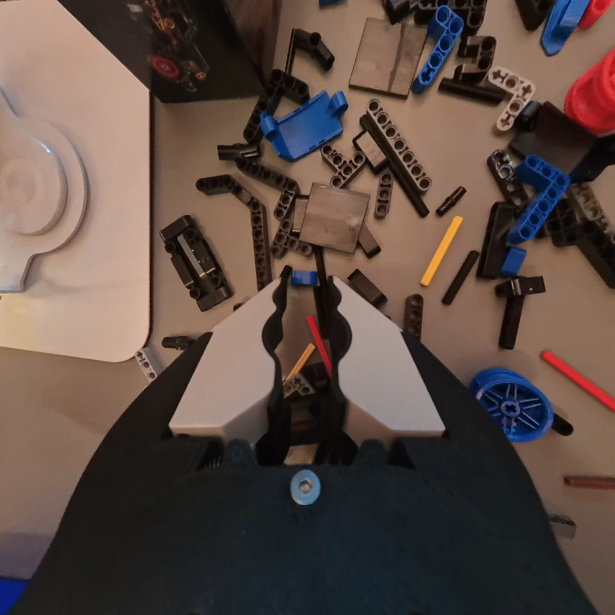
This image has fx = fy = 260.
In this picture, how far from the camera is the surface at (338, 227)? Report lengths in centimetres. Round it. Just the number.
14
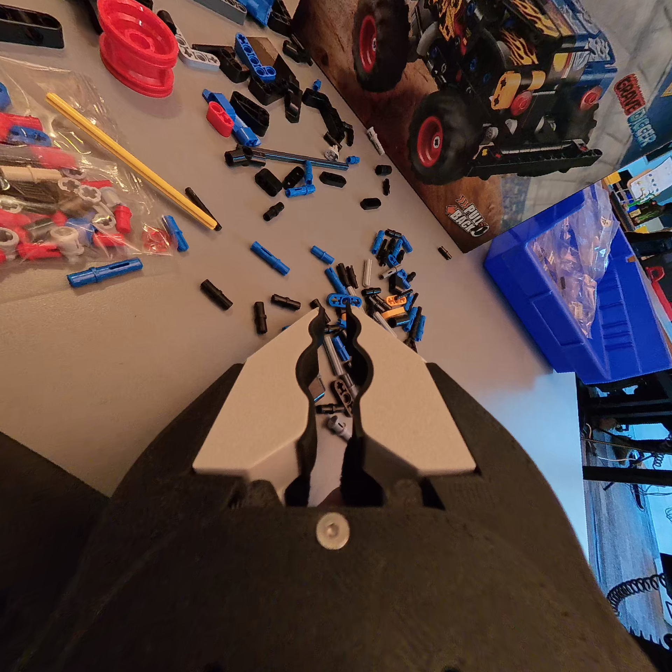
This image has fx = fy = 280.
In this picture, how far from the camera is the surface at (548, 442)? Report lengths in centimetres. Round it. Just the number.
31
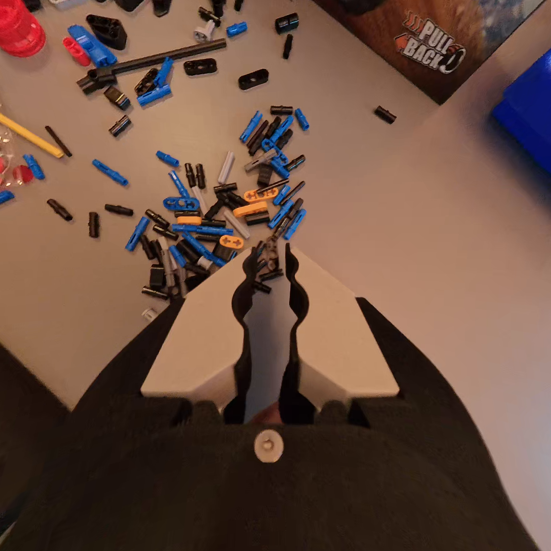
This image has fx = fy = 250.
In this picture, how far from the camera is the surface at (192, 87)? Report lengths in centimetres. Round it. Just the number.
18
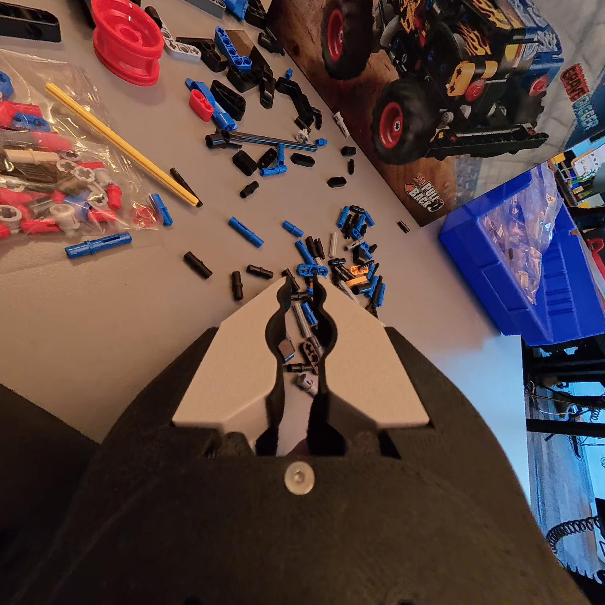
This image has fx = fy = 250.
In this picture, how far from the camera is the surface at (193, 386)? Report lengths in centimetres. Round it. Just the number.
7
